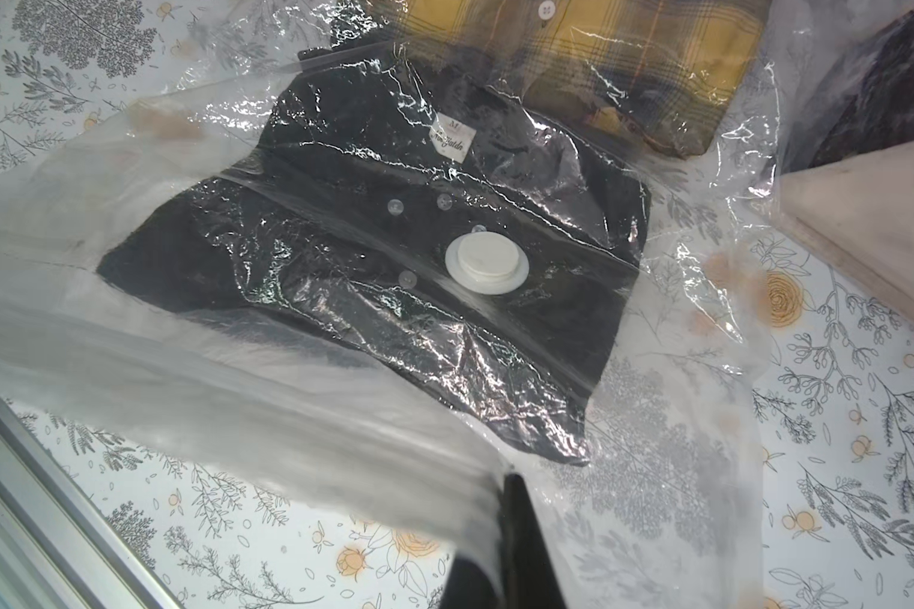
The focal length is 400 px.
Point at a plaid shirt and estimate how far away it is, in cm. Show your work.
Pixel: (599, 8)
Edge pixels: (336, 30), (761, 30)
Span in pixels = 761 - 336 = 425 px
Real span ≈ 31.1 cm
Distance = focal length · real span / span in pixels = 400 · 31.1 / 425 = 29.3 cm
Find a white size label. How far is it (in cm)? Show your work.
Pixel: (450, 136)
Edge pixels: (430, 129), (470, 147)
Span in pixels = √((470 - 430)² + (147 - 129)²) = 44 px
Real span ≈ 3.2 cm
Distance = focal length · real span / span in pixels = 400 · 3.2 / 44 = 29.1 cm
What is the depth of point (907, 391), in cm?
28.5
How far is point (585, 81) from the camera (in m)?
0.290
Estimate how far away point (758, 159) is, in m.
0.317
